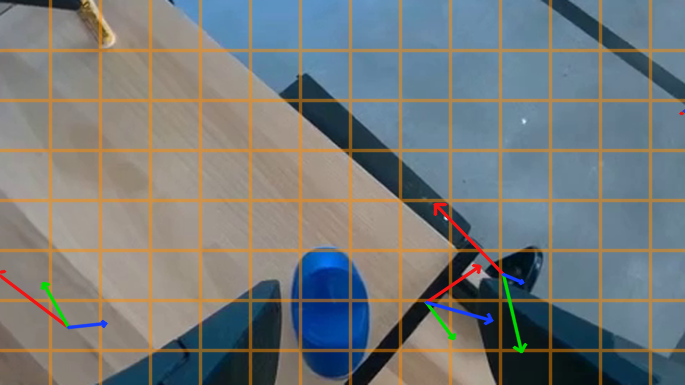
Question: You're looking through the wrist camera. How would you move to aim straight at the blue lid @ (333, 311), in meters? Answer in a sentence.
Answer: To point right at the blue lid @ (333, 311), I need to shift 0.016 m left and 0.071 m down.

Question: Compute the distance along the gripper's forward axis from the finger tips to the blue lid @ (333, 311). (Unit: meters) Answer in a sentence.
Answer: The fingertips would come level with the blue lid @ (333, 311) after a forward move of 0.109 m.

